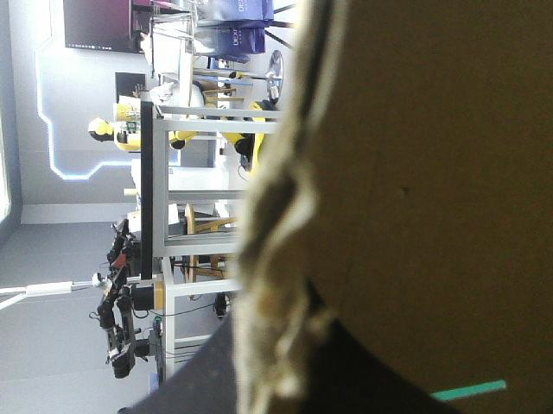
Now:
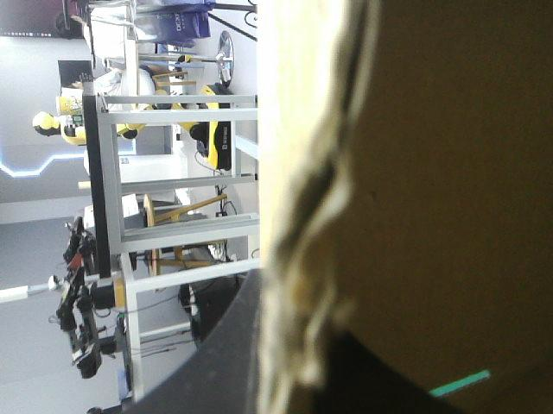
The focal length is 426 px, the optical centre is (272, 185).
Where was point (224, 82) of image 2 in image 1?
[271, 99]
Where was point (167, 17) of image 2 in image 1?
[225, 32]
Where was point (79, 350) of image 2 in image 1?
[115, 348]
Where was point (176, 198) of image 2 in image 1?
[215, 211]
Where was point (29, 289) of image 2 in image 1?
[73, 284]
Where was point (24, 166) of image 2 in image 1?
[75, 170]
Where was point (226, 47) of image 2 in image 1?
[277, 66]
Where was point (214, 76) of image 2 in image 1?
[262, 93]
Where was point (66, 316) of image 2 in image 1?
[106, 314]
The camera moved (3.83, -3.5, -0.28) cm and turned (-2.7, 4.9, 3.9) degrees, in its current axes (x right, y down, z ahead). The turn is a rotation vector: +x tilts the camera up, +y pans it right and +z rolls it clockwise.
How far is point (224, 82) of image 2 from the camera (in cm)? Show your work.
Match in image 1: (271, 99)
Lens distortion: small
With the camera's turn undone = (271, 99) rotated by (2.7, -4.9, -3.9) degrees = (228, 79)
Parallax in x = 228 - 224 = 4 px, too small to triangulate
Estimated depth ≈ 386.5 cm
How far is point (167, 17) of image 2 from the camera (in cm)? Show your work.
Match in image 1: (225, 32)
Lens distortion: small
With the camera's turn undone = (225, 32) rotated by (2.7, -4.9, -3.9) degrees = (175, 11)
Parallax in x = 175 - 167 = 8 px, too small to triangulate
Estimated depth ≈ 226.6 cm
